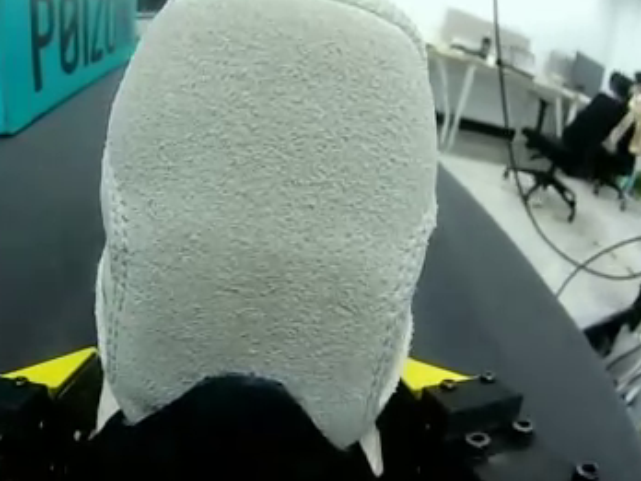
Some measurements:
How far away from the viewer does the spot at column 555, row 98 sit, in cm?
Roughly 322.8 cm.
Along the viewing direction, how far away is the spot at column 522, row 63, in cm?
Roughly 316.9 cm from the viewpoint.
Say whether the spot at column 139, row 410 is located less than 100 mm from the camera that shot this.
yes
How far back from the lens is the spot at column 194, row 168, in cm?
Its depth is about 6.1 cm.
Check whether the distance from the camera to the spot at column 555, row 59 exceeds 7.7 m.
no
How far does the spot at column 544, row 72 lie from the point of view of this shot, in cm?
Estimated at 331.7 cm.
